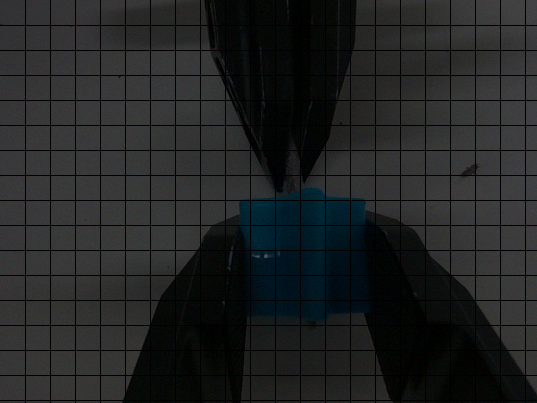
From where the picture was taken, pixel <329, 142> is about 0.109 meters away.
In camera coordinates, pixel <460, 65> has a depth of 0.119 meters.
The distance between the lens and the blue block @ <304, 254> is 0.075 meters.
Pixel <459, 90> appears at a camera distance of 0.117 meters.
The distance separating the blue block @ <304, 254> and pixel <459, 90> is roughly 0.090 meters.
